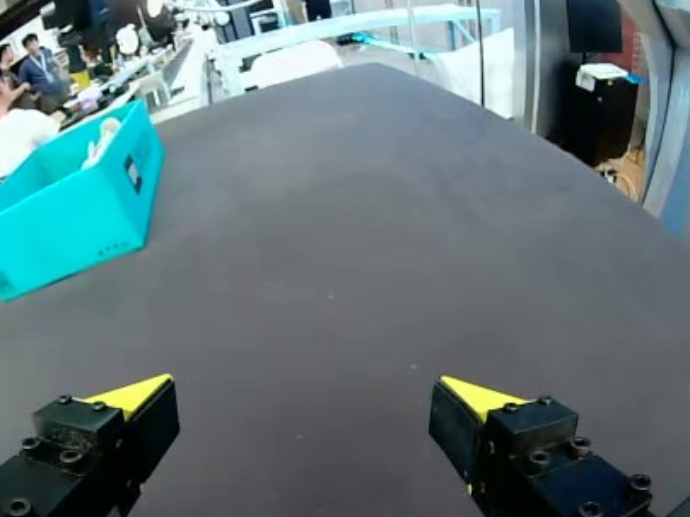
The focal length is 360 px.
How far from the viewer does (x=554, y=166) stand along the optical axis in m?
0.460

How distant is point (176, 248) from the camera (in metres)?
0.430

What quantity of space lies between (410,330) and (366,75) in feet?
2.663

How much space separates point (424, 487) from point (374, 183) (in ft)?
1.227

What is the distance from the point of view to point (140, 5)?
13.967 ft

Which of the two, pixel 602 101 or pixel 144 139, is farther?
pixel 602 101

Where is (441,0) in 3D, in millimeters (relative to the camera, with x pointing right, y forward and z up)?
(1152, 3155, 2812)

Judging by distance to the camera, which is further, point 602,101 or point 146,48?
point 146,48

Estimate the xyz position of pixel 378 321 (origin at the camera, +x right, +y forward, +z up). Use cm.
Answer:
(3.0, 31.3, -5.5)

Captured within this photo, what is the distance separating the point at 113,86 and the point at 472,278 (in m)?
3.048

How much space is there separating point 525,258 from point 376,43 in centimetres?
531.6

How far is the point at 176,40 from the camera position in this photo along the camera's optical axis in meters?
4.340

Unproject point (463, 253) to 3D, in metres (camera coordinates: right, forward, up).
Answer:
(0.123, 0.360, 0.005)

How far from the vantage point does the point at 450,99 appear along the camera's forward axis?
0.683 m

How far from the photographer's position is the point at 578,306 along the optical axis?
0.942 feet

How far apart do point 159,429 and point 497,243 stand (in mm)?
356

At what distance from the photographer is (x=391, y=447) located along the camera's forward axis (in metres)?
0.228

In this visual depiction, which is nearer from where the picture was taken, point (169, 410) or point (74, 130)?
point (169, 410)

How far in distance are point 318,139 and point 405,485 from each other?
55.0cm

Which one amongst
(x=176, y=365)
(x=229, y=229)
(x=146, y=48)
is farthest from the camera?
(x=146, y=48)

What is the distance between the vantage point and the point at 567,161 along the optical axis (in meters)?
0.467

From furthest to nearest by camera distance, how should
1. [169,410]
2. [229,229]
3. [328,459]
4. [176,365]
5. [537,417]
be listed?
[229,229] > [176,365] > [328,459] > [169,410] > [537,417]

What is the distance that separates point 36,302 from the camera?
1.248 feet
